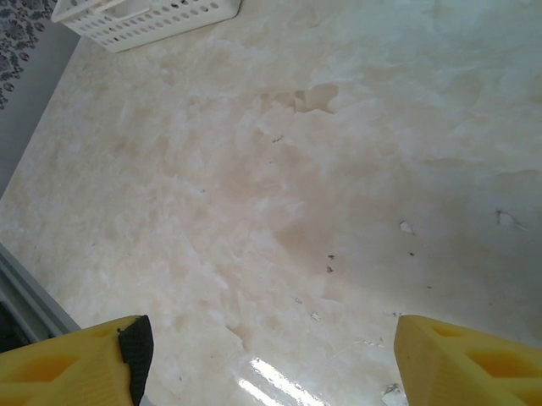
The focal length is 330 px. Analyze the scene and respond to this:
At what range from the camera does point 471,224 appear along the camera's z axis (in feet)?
0.611

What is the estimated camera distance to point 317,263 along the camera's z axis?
0.227 m

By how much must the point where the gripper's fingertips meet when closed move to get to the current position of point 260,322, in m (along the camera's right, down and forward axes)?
(-0.008, 0.047, 0.143)

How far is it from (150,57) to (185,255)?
11.15 inches

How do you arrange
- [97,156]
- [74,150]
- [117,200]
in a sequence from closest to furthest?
[117,200], [97,156], [74,150]

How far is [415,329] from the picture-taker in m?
0.081

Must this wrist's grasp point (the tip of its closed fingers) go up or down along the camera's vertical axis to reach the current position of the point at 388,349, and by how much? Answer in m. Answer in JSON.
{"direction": "down", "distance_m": 0.047}

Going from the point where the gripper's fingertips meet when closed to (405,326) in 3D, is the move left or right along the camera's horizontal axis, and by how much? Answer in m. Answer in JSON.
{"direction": "right", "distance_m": 0.035}

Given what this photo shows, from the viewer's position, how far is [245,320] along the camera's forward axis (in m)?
0.243

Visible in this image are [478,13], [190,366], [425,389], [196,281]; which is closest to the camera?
[425,389]

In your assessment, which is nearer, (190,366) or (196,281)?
(190,366)

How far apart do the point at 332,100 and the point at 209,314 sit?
0.193 meters

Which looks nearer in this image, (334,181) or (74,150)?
(334,181)

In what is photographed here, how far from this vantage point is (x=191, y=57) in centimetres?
37.7

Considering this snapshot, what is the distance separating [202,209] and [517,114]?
0.776 ft

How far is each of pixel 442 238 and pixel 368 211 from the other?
0.047 meters

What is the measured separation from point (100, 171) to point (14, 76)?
335 millimetres

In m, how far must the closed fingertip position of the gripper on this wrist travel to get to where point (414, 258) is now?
0.133

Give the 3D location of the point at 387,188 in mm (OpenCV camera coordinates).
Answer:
(76, -12, 217)

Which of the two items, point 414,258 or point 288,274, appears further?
point 288,274

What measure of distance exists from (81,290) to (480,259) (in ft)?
1.208

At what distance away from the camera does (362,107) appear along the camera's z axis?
24.4 centimetres

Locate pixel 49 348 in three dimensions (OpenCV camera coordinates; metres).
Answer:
(-0.049, 0.031, 0.073)

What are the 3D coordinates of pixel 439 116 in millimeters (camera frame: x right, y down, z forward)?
(108, -58, 214)

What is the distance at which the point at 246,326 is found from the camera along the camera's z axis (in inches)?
9.48

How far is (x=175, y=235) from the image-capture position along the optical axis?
1.003ft

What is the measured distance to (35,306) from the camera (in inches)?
16.31
